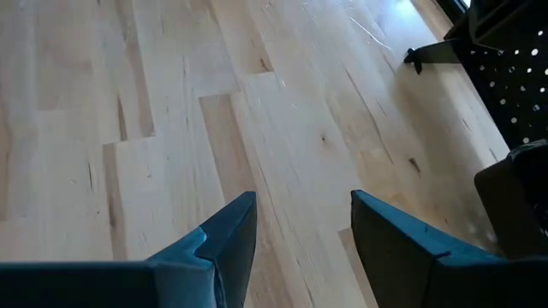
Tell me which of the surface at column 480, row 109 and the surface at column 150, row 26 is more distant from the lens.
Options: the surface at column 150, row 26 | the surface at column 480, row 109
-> the surface at column 480, row 109
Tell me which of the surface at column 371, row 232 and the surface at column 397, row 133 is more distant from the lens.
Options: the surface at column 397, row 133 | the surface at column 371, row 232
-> the surface at column 397, row 133
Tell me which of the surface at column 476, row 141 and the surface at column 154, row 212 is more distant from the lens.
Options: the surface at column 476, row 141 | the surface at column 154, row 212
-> the surface at column 476, row 141
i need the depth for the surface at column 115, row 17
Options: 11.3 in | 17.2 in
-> 11.3 in
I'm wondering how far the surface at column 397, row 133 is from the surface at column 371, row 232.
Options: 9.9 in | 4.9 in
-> 9.9 in
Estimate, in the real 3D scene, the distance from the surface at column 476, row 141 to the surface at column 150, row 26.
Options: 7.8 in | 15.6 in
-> 15.6 in
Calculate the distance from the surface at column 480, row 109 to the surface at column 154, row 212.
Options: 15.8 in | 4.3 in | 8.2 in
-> 15.8 in
